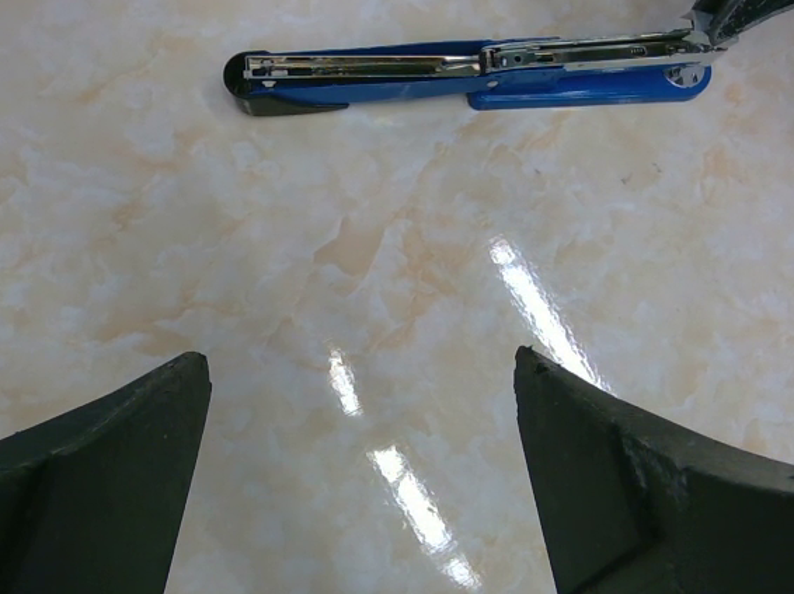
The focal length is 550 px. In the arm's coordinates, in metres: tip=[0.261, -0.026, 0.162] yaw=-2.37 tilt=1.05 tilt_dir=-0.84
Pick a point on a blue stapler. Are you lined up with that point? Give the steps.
Blue stapler: pixel (648, 66)
Where the gripper would land, going straight down: (343, 379)
Offset right in the picture ≈ 0.172 m
Offset up in the picture ≈ 0.175 m
Picture right, in the arm's axes = (cos(yaw), sin(yaw)) = (cos(-2.37), sin(-2.37)) = (-0.717, -0.697)
Picture up, in the arm's axes = (-sin(yaw), cos(yaw)) = (0.697, -0.717)
Move = offset right × picture right + offset up × picture up = 0.172 × (-0.717, -0.697) + 0.175 × (0.697, -0.717) = (-0.001, -0.245) m
Target = tip + move = (0.261, -0.026) + (-0.001, -0.245) = (0.260, -0.271) m
Distance to move = √((-0.001)² + (-0.245)²) = 0.245 m
Lined up (within 0.02 m)? 0.245 ≥ 0.02, so no
